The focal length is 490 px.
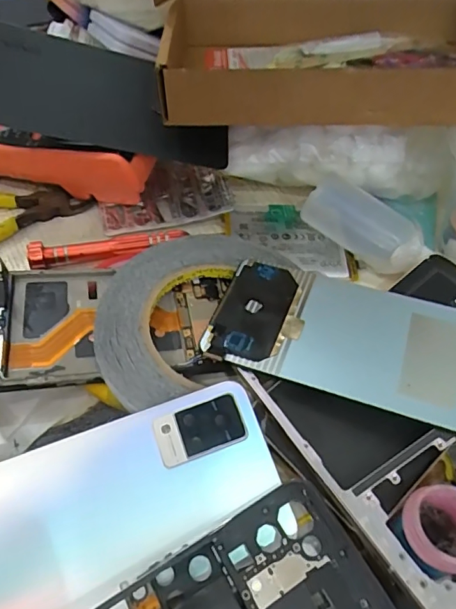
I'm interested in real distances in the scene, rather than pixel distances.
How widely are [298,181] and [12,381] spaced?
22.3 cm

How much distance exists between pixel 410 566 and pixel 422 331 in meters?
0.107

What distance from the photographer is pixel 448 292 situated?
0.888 ft

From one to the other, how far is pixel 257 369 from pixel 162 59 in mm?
165

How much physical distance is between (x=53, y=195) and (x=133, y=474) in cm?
21.5

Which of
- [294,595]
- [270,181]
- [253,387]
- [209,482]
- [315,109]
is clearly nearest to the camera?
[294,595]

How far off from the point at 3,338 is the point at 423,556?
204 millimetres

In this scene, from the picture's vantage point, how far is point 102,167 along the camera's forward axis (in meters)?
0.298

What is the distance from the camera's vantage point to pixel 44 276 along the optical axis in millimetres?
269

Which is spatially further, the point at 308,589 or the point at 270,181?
the point at 270,181

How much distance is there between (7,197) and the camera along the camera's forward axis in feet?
1.082

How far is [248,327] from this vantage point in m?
0.245

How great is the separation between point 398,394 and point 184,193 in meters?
0.200

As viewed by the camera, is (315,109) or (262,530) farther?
(315,109)

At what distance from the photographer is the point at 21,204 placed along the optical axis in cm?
33.3

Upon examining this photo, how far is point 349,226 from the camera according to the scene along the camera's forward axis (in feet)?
1.027

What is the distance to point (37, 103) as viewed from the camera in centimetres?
38.2

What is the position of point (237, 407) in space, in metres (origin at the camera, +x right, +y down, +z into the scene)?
(0.004, 0.045, 0.213)

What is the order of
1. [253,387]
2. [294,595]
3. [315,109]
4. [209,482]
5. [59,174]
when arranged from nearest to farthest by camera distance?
[294,595] → [209,482] → [253,387] → [315,109] → [59,174]

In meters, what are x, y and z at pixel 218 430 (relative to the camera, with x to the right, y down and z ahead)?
(-0.004, 0.054, 0.210)

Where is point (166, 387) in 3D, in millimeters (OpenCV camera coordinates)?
(-28, 38, 225)

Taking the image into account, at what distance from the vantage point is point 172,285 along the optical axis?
0.269 m

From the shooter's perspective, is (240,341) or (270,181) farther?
(270,181)
